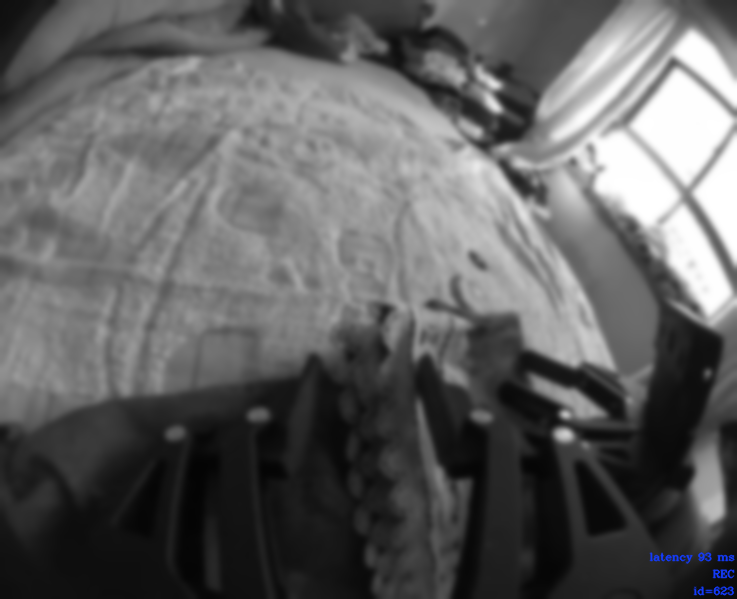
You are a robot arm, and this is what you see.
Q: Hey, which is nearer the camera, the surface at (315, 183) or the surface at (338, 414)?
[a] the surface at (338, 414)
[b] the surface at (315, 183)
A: [a]
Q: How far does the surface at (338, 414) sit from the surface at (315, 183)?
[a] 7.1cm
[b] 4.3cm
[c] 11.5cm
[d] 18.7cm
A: [d]
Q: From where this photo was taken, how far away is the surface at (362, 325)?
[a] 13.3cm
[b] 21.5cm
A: [a]
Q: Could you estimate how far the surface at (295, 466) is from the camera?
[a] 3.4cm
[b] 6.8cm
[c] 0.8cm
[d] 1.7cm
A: [b]
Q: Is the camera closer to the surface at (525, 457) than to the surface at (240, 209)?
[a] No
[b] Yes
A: [b]
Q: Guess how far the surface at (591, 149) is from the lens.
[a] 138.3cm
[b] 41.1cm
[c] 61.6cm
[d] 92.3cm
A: [a]
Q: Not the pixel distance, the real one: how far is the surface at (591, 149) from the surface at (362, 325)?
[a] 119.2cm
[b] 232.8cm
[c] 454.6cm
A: [b]
